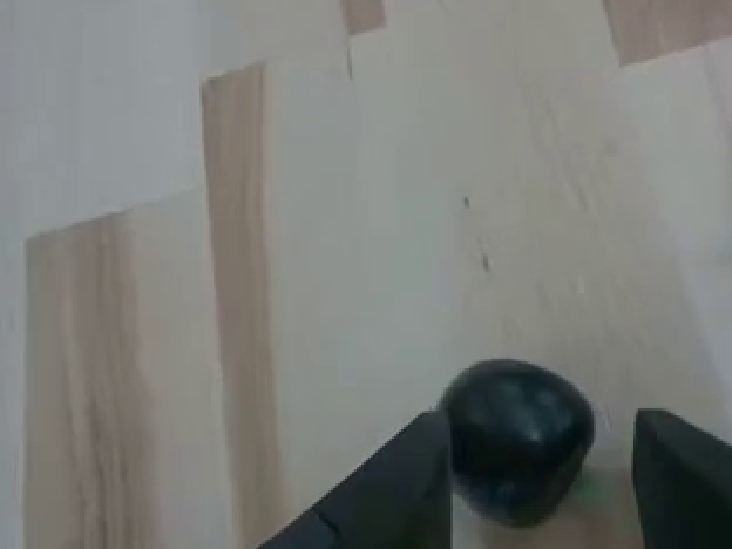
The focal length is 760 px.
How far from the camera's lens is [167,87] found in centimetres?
17.9

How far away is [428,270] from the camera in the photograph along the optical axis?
5.63 inches

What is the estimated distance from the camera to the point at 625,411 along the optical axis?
0.122m

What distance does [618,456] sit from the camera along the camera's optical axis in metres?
0.120

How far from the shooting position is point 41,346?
167 mm

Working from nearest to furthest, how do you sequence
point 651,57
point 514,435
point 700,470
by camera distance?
1. point 700,470
2. point 514,435
3. point 651,57

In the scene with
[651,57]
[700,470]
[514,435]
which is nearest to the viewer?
[700,470]

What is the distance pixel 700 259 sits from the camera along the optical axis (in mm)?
126

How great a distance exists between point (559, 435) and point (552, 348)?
0.096 feet

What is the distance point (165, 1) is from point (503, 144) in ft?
0.303

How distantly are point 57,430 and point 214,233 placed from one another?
49mm

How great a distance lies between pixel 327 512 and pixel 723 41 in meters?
0.118

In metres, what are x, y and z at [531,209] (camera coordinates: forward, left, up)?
(0.140, -0.031, 0.012)

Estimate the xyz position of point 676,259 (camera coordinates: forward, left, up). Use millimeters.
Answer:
(128, -55, 3)

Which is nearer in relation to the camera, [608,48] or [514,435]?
[514,435]

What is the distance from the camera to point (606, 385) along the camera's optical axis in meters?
0.125

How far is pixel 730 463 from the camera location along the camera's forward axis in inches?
3.11

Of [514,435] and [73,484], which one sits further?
[73,484]

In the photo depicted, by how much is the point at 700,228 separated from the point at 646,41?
4.1 centimetres

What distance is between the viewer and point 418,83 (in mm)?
158

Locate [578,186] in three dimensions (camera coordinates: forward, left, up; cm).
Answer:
(13.9, -4.0, 1.6)

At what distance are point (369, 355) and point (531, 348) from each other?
30 mm

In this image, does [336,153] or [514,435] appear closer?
[514,435]
